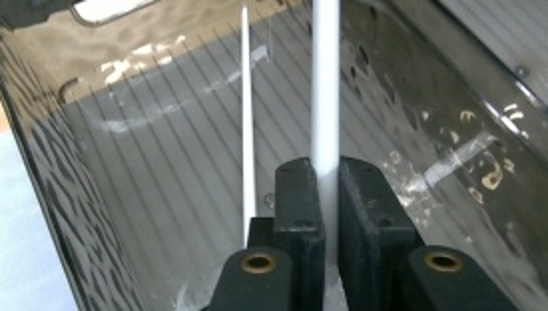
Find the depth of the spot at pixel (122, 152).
about 23.4 centimeters
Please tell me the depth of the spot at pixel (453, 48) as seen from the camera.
about 17.3 centimeters
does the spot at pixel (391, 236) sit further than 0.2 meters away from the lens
no
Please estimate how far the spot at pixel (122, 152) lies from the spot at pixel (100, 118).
about 2.7 centimeters
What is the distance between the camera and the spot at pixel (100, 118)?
about 24.5 centimeters
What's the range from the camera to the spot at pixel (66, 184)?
about 17.5 centimeters
